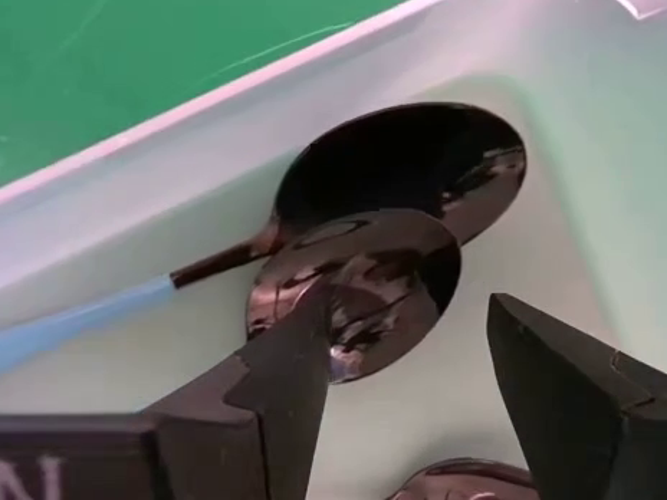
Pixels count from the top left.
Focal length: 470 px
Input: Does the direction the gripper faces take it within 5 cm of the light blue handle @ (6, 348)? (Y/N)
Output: N
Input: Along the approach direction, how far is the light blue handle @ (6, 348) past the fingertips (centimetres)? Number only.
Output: 1.2
